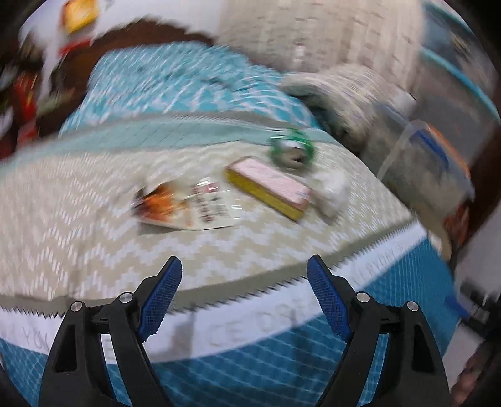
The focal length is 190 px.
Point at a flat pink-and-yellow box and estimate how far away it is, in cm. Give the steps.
Position in the image: (269, 189)
Opposite edges: (231, 163), (307, 207)
Size in pixels = √((307 − 231)² + (207 − 163)²) = 88 px
Physical size ≈ 12.1 cm
Distance = focal length × physical size / size in pixels = 190 × 12.1 / 88 = 26.1 cm
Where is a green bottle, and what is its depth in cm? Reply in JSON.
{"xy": [291, 150], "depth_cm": 31.1}
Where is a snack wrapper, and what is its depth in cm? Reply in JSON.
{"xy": [181, 204], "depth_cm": 21.6}
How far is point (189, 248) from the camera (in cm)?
18.9
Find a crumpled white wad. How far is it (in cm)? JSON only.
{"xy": [332, 193], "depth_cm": 23.4}
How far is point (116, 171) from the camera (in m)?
0.248
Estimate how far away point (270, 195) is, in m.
0.246
